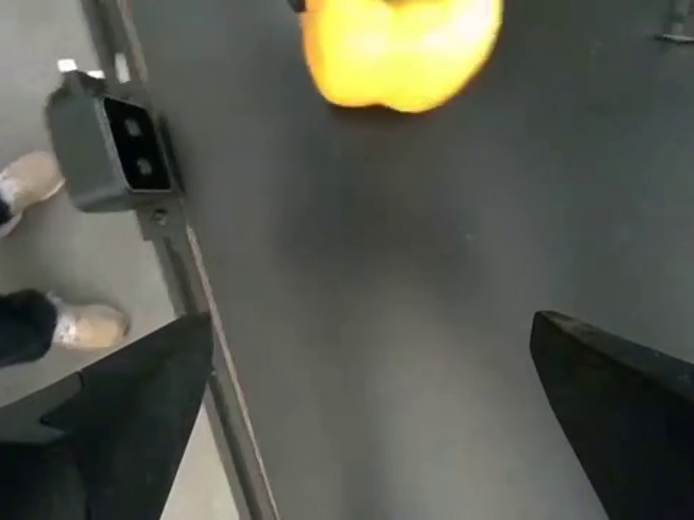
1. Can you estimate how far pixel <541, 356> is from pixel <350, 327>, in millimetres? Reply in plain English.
Around 149 mm, point to point.
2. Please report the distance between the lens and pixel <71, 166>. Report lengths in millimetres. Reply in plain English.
Estimated at 193 mm.
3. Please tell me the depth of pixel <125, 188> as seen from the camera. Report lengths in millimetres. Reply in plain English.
Somewhere near 196 mm.
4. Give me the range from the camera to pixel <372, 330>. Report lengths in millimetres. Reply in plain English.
Maybe 247 mm.
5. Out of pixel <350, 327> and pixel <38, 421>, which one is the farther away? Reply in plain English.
Pixel <350, 327> is the more distant one.
